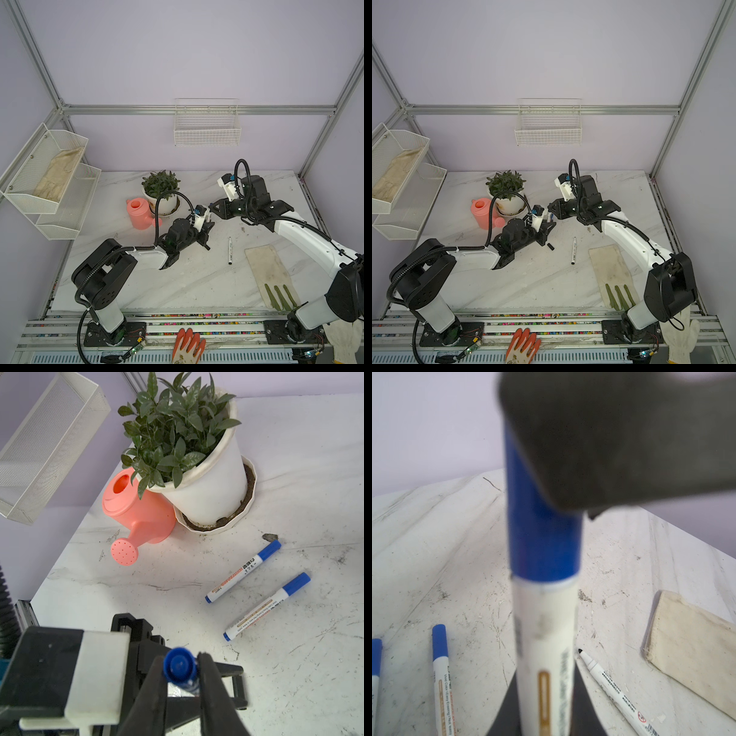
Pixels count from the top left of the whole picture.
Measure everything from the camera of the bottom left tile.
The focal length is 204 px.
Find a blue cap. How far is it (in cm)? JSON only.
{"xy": [179, 667], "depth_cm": 7.8}
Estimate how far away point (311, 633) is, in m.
0.253
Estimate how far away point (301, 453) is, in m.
0.343
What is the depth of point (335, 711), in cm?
21.9
